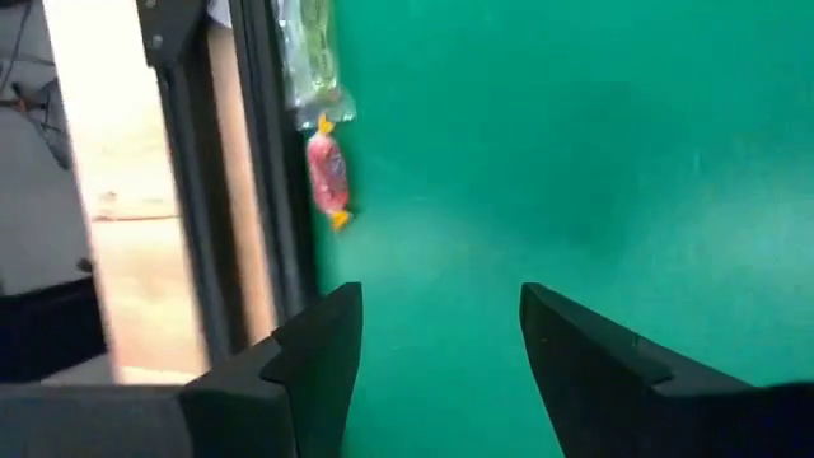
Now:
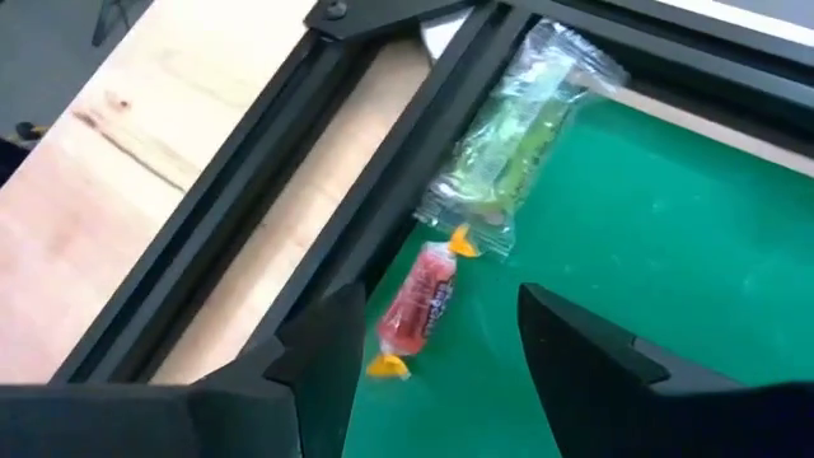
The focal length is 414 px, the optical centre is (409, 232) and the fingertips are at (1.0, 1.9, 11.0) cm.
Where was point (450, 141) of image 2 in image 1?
[275, 72]
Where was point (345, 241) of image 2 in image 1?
[267, 172]
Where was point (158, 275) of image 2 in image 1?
[201, 266]
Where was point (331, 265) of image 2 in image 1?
[271, 188]
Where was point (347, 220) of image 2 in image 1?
[260, 161]
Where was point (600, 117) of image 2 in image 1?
out of view
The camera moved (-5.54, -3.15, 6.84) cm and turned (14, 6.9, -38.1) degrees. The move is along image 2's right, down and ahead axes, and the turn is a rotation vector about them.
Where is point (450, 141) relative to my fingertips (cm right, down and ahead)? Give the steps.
Match in image 1: (275, 72)
Lens distortion: small
Corrected for the turn = (275, 72) rotated by (-14, -6.9, 38.1) degrees = (326, 110)
Parallax in x = 326 − 450 = -124 px
Pixels from centre = 326 − 409 = -83 px
Depth = (focal length × move right − pixels from centre × move ahead) ÷ parallax = (414 × (-5.54) − (-83) × 6.84) ÷ (-124) = (-2293.56 − (-567.72)) ÷ (-124) = -1725.84 ÷ (-124) = 13.9 cm
Right of the camera = (x − centre x) × depth ÷ focal length = (450 − 409) × 13.9 ÷ 414 = 1.4 cm
Down from the camera = (y − centre y) × depth ÷ focal length = (141 − 232) × 13.9 ÷ 414 = -3.1 cm
From the fingertips = (right, down, depth) − fingertips = (1.4, -3.1, 13.9) − (1.0, 1.9, 11.0) = (0.4, -5.0, 2.9) cm
Is that point where the fingertips would close? no
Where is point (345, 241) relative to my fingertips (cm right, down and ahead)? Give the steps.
Match in image 1: (267, 172)
Lens distortion: small
Corrected for the turn = (267, 172) rotated by (-14, -6.9, 38.1) degrees = (255, 174)
Parallax in x = 255 − 345 = -90 px
Pixels from centre = 255 − 409 = -154 px
Depth = (focal length × move right − pixels from centre × move ahead) ÷ parallax = (414 × (-5.54) − (-154) × 6.84) ÷ (-90) = (-2293.56 − (-1053.36)) ÷ (-90) = -1240.2 ÷ (-90) = 13.8 cm
Right of the camera = (x − centre x) × depth ÷ focal length = (345 − 409) × 13.8 ÷ 414 = -2.1 cm
Down from the camera = (y − centre y) × depth ÷ focal length = (241 − 232) × 13.8 ÷ 414 = 0.3 cm
From the fingertips = (right, down, depth) − fingertips = (-2.1, 0.3, 13.8) − (1.0, 1.9, 11.0) = (-3.1, -1.6, 2.8) cm
Is that point where the fingertips would close? no
